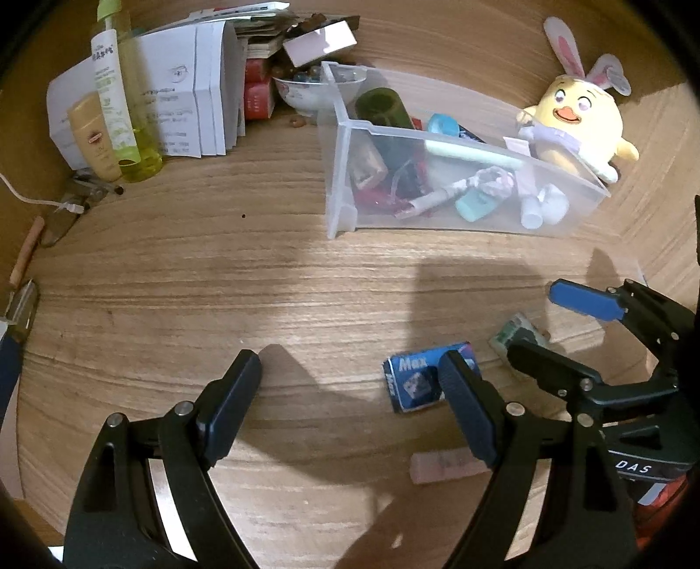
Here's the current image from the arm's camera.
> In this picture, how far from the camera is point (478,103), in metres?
0.228m
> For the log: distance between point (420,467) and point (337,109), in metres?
0.176m
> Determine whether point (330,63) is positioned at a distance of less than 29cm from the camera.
yes
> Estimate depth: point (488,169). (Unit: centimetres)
13.6cm
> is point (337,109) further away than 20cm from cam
no
